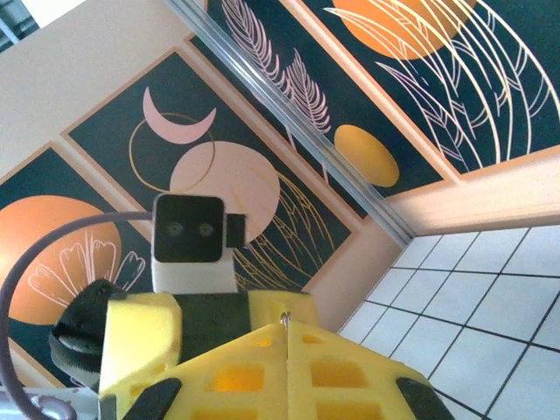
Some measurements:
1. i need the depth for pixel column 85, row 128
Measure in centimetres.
74.5 centimetres
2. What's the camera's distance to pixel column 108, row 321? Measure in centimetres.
12.6 centimetres
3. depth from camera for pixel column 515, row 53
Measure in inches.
15.7 inches
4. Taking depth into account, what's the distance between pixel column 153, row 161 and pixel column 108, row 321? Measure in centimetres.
70.0 centimetres
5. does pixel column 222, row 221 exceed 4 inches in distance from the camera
Yes
